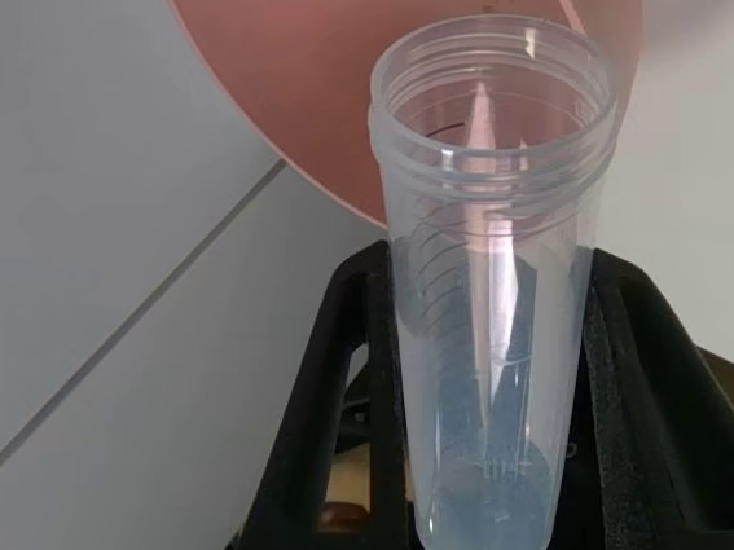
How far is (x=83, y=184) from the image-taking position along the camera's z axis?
357 mm

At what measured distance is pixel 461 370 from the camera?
0.122 meters

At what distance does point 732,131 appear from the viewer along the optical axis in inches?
10.63

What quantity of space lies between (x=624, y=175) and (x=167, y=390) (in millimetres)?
286

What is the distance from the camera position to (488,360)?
0.120m

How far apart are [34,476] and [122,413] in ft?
0.185

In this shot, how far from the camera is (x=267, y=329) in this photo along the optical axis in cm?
55.5

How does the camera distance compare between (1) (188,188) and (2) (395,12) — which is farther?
(1) (188,188)

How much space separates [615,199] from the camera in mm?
331

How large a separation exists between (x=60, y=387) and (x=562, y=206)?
0.342m

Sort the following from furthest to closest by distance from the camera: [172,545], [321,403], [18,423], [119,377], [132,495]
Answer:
[172,545], [132,495], [119,377], [18,423], [321,403]

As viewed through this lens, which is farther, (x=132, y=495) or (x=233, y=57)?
(x=132, y=495)

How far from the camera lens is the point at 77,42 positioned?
325 mm

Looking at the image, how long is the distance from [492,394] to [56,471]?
1.169 ft

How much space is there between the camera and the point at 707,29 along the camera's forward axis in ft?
0.817

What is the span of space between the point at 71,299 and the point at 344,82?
6.56 inches

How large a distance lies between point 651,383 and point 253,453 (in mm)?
548

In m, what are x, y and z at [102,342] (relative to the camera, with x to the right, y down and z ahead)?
(-0.126, 0.033, 0.411)

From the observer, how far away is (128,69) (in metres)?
0.351

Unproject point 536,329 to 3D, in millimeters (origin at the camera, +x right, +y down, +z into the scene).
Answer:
(24, 8, 117)

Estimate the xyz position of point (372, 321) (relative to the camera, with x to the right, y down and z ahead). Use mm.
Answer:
(1, 7, 116)

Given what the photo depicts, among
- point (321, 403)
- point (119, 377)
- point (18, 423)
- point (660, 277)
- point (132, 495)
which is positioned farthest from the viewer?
point (132, 495)
